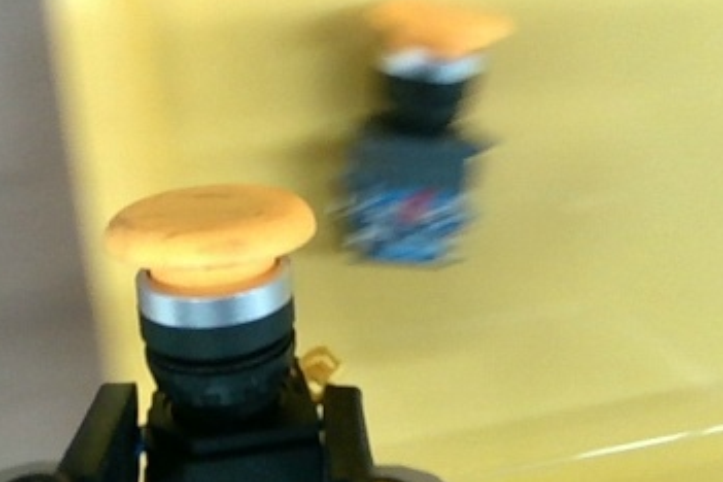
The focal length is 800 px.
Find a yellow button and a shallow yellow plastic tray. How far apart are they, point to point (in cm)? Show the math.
Yellow button: pixel (211, 237), depth ≈ 13.6 cm
Shallow yellow plastic tray: pixel (678, 345), depth ≈ 30.8 cm
Gap in the image plane ≈ 17.7 cm
Depth gap = 30.8 - 13.6 = 17.2 cm
Total distance = sqrt(gap in the image plane^2 + depth gap^2) = sqrt(17.7^2 + 17.2^2) = 24.7 cm
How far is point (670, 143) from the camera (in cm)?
28.5
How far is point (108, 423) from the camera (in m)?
0.142
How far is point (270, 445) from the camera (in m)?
0.139
